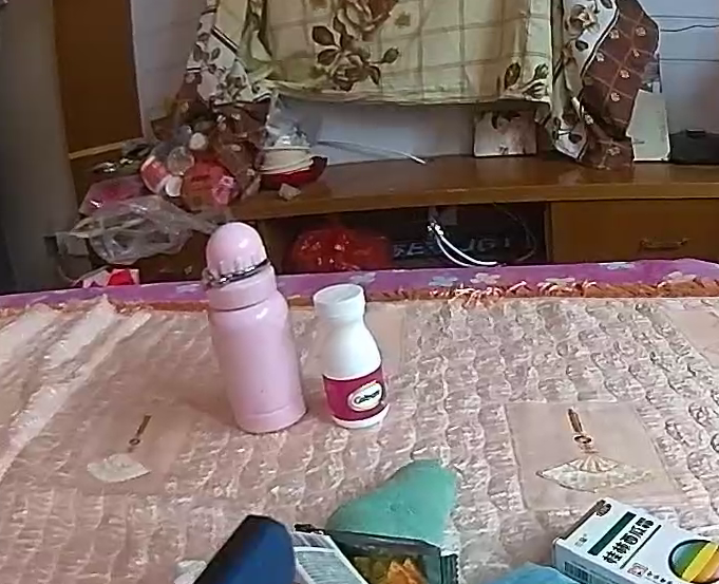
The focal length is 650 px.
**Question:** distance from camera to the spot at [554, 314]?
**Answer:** Its depth is about 65.3 cm.

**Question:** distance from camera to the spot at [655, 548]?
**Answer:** Its depth is about 29.5 cm.

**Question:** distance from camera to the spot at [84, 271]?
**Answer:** Its depth is about 216.0 cm.

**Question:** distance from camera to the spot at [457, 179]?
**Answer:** Its depth is about 154.9 cm.

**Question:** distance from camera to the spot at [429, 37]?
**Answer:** Its depth is about 153.5 cm.

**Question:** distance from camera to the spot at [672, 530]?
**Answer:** Its depth is about 30.3 cm.

